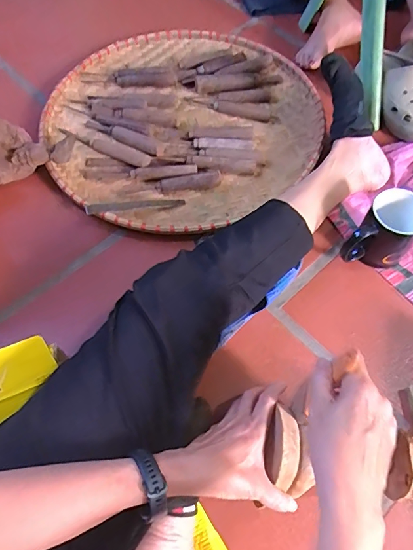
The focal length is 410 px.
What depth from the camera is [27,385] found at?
1.630ft

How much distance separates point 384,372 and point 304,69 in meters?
0.636

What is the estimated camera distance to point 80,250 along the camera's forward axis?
65.6 centimetres

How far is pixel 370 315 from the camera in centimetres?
60.8

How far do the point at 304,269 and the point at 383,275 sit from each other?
0.120 metres

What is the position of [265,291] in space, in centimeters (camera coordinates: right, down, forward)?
(7.9, 2.1, 54.9)

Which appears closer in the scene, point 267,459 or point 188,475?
point 188,475

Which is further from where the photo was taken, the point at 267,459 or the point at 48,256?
the point at 48,256

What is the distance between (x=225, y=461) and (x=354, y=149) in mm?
517

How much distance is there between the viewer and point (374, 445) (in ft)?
1.061

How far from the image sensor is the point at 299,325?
60.0 cm

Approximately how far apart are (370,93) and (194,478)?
27.86 inches

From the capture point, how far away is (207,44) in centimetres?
87.7

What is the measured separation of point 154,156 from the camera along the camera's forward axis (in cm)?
71.9

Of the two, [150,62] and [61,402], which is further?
[150,62]

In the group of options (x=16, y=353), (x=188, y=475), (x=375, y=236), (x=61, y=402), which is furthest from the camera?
(x=375, y=236)

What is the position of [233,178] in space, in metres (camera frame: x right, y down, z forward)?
(0.047, -0.167, 0.708)

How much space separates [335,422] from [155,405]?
0.188m

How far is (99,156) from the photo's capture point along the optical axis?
740 millimetres

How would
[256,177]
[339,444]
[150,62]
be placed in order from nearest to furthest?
1. [339,444]
2. [256,177]
3. [150,62]

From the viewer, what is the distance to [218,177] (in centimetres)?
69.9

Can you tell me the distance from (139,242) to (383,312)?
0.383 m

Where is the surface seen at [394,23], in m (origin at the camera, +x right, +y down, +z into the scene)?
(0.422, -0.565, 0.924)
